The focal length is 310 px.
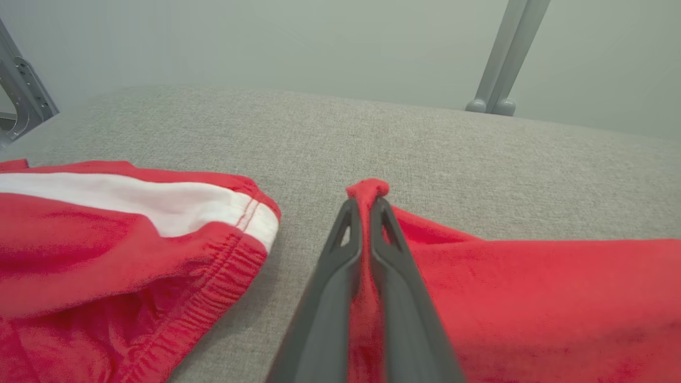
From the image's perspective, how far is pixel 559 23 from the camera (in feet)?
1.64

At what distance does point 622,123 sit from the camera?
1.981 feet

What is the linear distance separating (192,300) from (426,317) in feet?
0.32

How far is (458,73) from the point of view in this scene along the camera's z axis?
57.5 centimetres

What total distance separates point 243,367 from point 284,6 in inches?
22.37

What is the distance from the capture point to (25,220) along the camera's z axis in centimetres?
12.5

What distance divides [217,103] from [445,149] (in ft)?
0.71

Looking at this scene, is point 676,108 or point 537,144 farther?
point 676,108

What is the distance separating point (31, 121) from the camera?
737mm

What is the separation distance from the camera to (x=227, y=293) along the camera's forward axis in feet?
0.38

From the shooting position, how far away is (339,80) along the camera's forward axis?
0.61 m

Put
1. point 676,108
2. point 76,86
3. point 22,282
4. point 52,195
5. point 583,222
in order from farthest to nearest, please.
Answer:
point 76,86 > point 676,108 > point 583,222 > point 52,195 > point 22,282

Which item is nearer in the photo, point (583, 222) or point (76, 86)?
point (583, 222)

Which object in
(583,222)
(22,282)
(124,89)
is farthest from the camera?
(124,89)

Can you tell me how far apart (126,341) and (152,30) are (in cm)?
65.1

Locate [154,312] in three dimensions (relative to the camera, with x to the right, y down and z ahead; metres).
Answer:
(-0.077, 0.050, 0.127)

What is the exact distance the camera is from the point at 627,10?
1.536 feet

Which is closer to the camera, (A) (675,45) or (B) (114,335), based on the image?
(B) (114,335)

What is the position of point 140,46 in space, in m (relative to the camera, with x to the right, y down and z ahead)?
(-0.398, -0.290, 0.609)

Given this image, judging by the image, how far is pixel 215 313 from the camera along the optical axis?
122 millimetres

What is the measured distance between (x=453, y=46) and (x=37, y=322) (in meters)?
0.62

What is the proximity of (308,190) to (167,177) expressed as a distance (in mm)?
81

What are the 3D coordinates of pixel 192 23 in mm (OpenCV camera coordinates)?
(-276, -313, 568)
